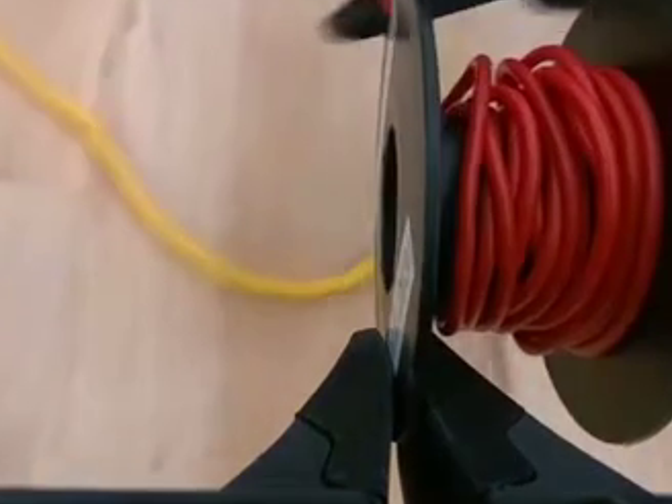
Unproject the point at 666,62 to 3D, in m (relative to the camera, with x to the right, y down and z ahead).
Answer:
(0.047, -0.027, 0.094)

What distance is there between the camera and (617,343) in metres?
0.097

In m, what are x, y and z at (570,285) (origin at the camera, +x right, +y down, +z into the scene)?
(0.033, 0.005, 0.093)

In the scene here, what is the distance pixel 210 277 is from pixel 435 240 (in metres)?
0.116

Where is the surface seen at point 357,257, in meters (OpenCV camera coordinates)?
(0.007, 0.002, 0.209)

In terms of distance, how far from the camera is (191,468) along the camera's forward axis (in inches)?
6.47

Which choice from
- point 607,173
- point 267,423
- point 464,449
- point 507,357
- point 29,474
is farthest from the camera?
point 507,357

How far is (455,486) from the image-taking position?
0.220 feet

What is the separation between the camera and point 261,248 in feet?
0.657

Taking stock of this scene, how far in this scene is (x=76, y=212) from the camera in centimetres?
18.8

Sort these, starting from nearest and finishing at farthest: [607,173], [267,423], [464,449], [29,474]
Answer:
[464,449], [607,173], [29,474], [267,423]

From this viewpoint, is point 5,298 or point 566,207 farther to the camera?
point 5,298

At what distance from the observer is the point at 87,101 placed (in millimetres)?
207

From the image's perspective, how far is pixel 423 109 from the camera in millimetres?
88

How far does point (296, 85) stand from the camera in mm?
236

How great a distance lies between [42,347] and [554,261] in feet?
0.433

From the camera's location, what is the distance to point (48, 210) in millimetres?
186

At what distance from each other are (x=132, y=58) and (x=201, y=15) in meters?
0.034

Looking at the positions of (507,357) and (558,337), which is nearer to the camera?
(558,337)

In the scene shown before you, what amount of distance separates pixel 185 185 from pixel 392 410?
143 mm

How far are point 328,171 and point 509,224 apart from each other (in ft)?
0.449

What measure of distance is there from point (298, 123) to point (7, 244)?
0.328 feet

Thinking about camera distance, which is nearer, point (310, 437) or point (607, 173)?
point (310, 437)
